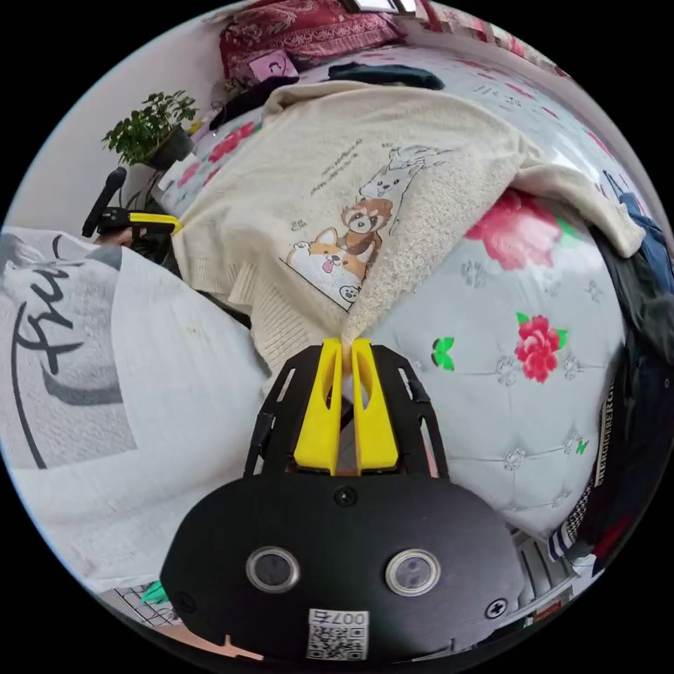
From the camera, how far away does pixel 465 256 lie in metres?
0.196
